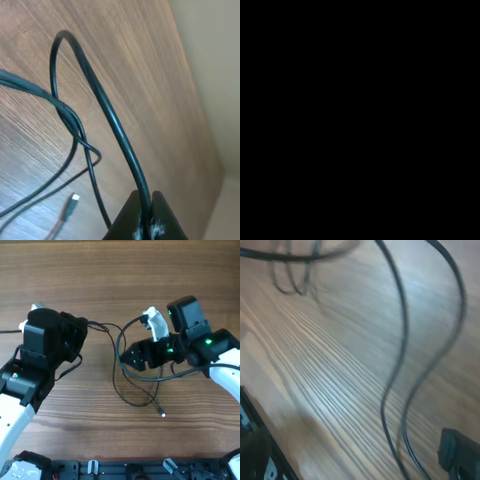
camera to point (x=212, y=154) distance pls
Roughly 839mm.

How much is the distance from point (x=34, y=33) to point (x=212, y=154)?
Roughly 728mm.

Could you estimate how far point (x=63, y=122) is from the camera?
Roughly 334mm.

